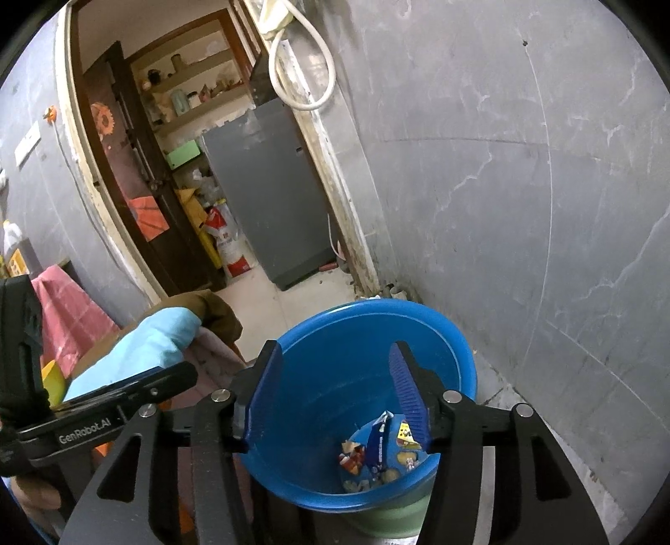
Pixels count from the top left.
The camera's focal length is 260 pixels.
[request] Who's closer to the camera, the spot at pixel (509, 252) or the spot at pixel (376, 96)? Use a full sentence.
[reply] Of the spot at pixel (376, 96) and the spot at pixel (509, 252), the one nearer the lens is the spot at pixel (509, 252).
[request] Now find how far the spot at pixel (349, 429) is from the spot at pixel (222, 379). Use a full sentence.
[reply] Between the spot at pixel (222, 379) and the spot at pixel (349, 429), the distance is 261 mm.
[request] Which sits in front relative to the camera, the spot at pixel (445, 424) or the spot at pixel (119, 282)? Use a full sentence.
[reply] Of the spot at pixel (445, 424) and the spot at pixel (119, 282), nearest the camera position is the spot at pixel (445, 424).
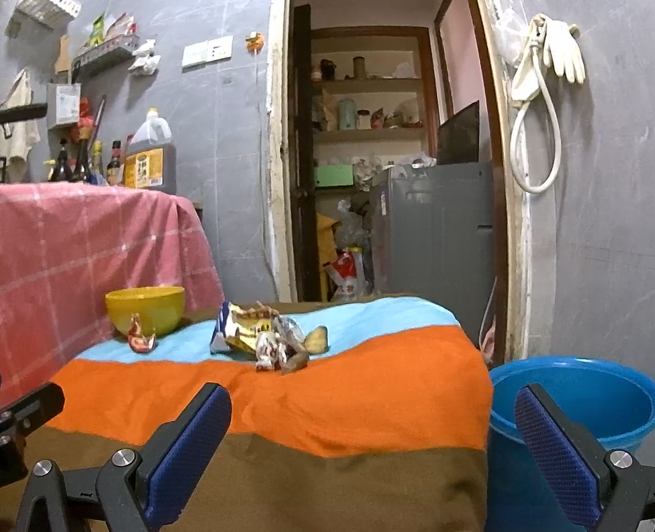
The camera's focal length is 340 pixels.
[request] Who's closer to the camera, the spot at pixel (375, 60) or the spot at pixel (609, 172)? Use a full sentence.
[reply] Of the spot at pixel (609, 172) and the spot at pixel (375, 60), the one nearer the lens is the spot at pixel (609, 172).
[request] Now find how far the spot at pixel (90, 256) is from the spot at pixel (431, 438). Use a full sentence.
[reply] Between the spot at pixel (431, 438) and the spot at pixel (90, 256), the distance is 541 mm.
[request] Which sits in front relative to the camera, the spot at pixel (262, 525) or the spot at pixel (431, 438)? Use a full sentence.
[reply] Of the spot at pixel (262, 525) and the spot at pixel (431, 438), nearest the camera position is the spot at pixel (262, 525).
